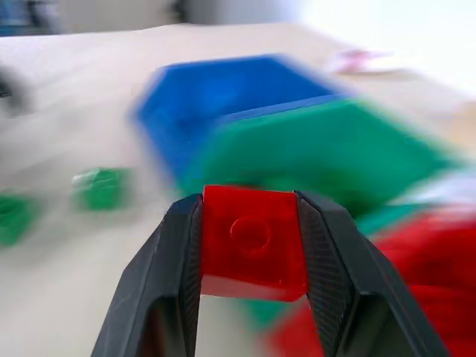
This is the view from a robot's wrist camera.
The green block at 101,189 measures 3.6 centimetres across.
The distance from the camera to the green block at 101,189 comes out to 24.1 centimetres.
